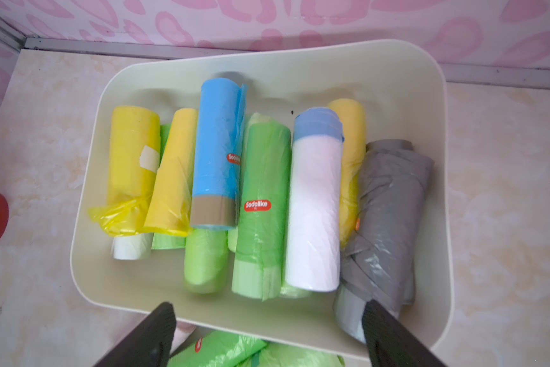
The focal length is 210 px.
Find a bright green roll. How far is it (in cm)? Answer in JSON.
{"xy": [262, 226], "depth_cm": 18.9}
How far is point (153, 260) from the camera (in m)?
0.297
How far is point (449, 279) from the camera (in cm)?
16.0
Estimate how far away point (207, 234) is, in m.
0.236
